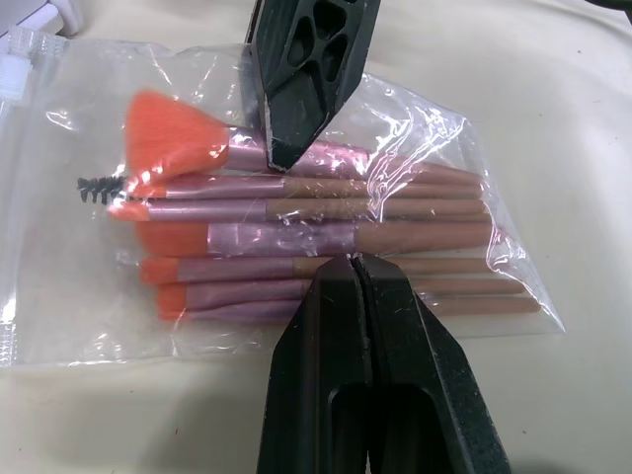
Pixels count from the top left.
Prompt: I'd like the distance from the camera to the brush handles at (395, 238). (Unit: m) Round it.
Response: 0.11 metres

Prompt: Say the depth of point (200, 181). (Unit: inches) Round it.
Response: 4 inches

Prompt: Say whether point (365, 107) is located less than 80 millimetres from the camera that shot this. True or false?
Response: False

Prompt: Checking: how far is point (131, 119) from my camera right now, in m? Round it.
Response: 0.10 metres

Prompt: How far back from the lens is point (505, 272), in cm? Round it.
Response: 11 centimetres

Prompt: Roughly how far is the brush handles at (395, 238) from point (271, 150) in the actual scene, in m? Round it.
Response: 0.04 metres

